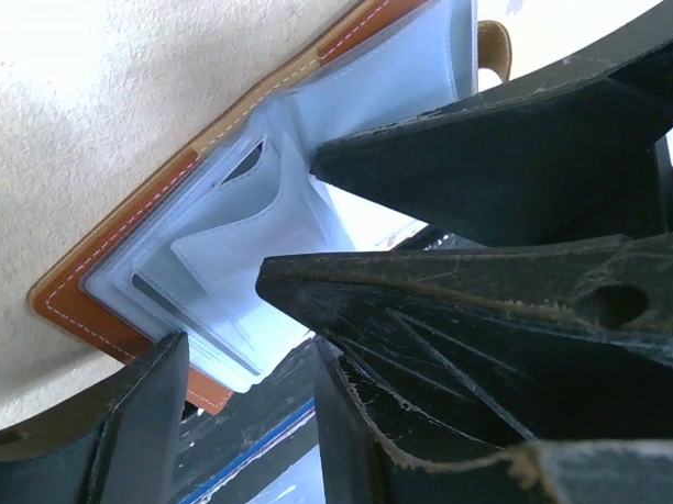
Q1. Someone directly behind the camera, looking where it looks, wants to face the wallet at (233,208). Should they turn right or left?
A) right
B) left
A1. B

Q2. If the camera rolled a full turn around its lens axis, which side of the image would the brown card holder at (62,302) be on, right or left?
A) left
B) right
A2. A

